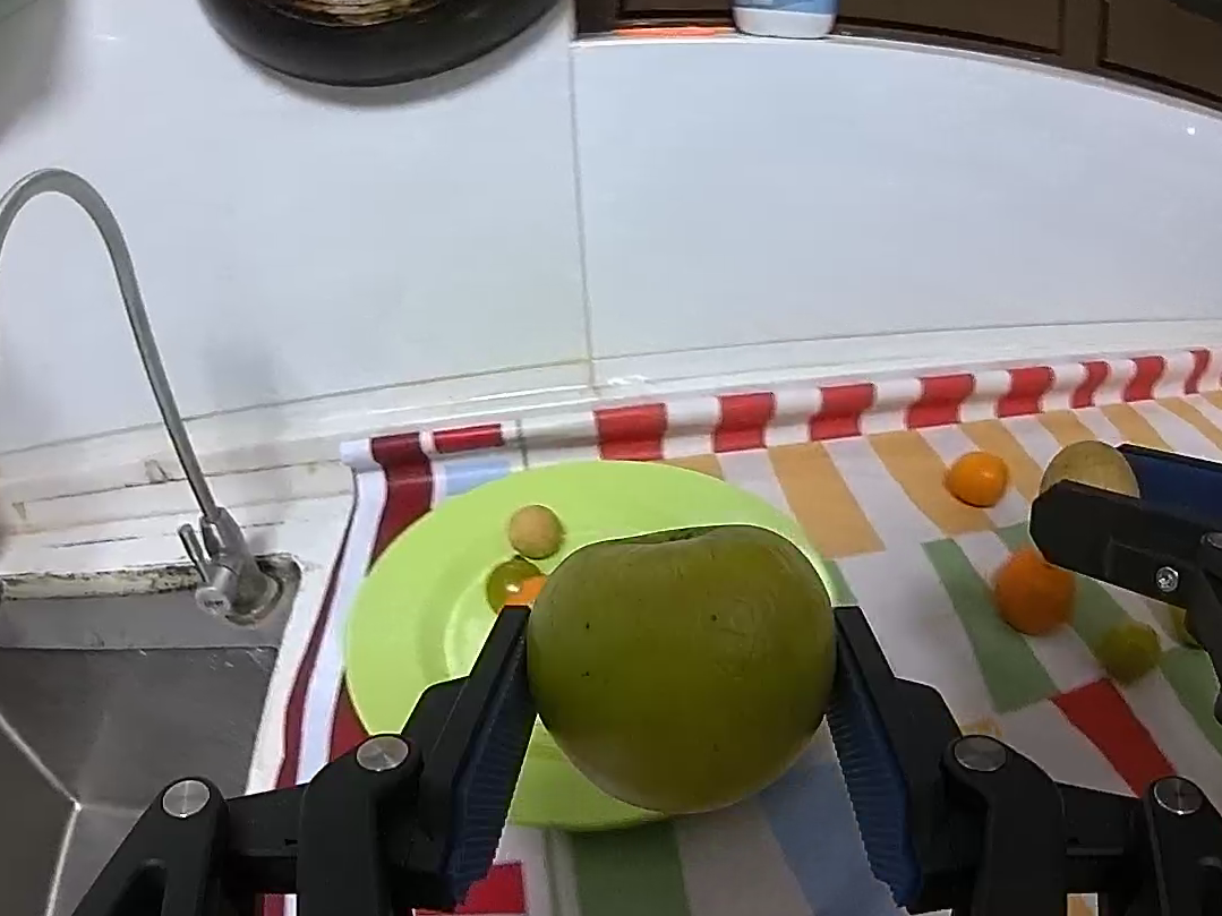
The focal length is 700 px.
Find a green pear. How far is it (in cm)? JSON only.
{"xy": [684, 648], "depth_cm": 8.9}
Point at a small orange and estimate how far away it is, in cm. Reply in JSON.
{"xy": [1036, 592], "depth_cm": 28.5}
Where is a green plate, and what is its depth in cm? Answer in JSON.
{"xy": [419, 623], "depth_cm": 29.8}
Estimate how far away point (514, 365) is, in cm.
40.6
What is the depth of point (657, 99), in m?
0.339
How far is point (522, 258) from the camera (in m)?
0.372
